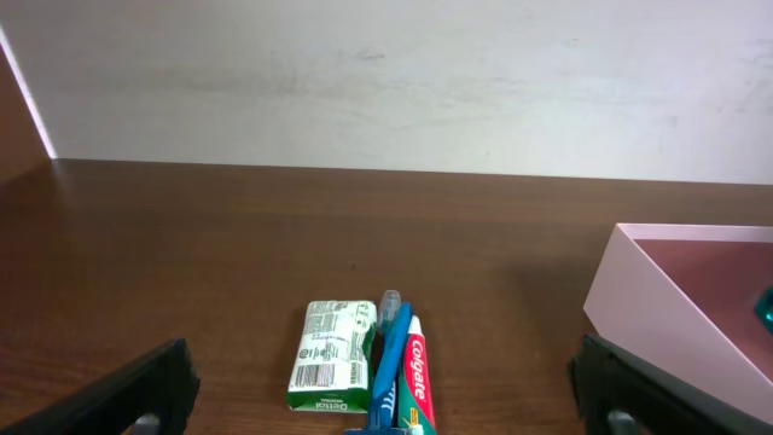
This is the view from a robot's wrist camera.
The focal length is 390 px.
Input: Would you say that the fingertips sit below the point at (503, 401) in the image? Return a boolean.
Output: False
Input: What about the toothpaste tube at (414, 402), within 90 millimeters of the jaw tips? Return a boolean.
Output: False
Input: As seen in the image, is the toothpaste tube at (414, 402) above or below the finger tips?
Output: Below
